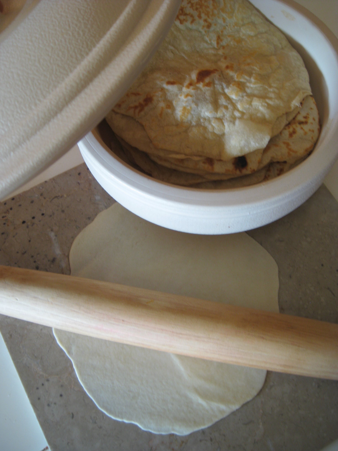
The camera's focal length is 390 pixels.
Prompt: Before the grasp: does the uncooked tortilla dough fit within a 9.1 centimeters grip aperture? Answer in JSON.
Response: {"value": false}

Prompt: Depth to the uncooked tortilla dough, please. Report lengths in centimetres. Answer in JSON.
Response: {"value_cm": 37.1}

